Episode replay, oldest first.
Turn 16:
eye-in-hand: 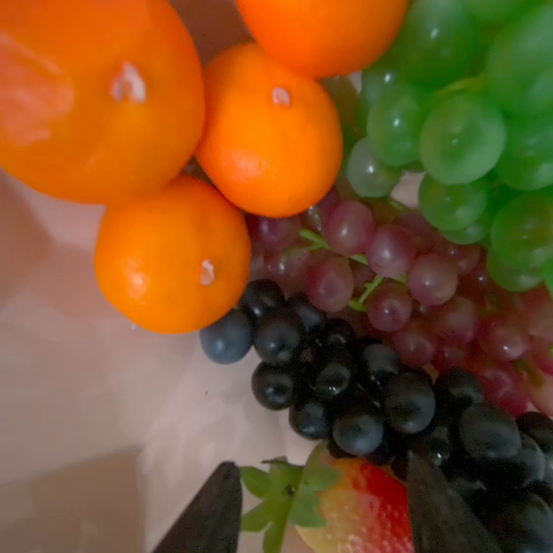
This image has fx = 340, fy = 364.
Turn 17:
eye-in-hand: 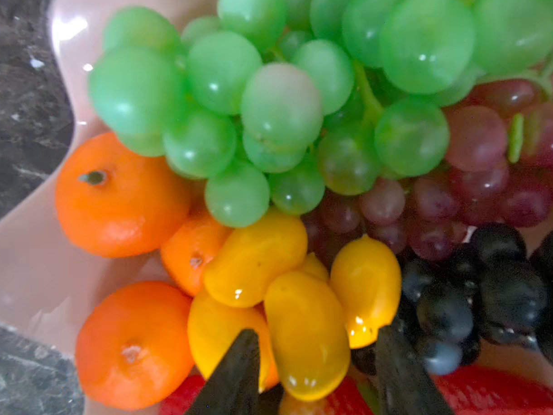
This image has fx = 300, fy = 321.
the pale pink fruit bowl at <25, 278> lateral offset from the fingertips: 4.2 inches to the left
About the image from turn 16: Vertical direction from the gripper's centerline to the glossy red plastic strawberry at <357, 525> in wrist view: down
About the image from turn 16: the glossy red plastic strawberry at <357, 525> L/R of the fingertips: right
